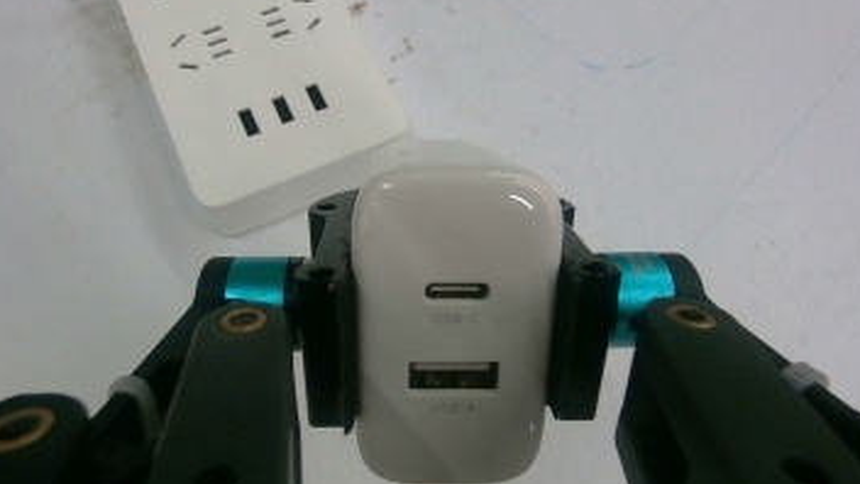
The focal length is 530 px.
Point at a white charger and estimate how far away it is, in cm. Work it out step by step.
Position in the image: (455, 326)
Edges: (357, 322), (550, 322)
Size in the image = 550 - 357 = 193 px
Real size ≈ 3.3 cm
Depth = focal length × real size / size in the image = 530 × 3.3 / 193 = 9.1 cm
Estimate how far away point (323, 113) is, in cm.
20.6
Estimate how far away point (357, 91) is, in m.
0.210
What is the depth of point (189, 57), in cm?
21.2
